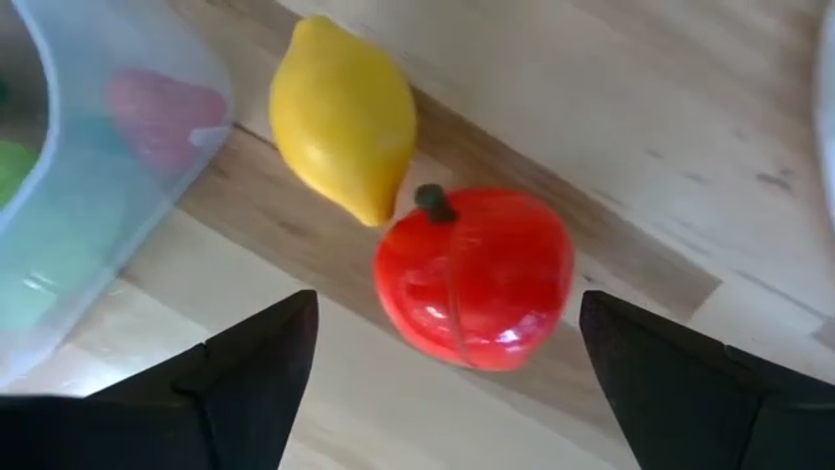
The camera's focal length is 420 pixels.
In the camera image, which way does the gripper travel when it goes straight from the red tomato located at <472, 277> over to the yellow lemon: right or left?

left

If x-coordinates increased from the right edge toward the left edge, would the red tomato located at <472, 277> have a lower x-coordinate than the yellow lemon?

yes

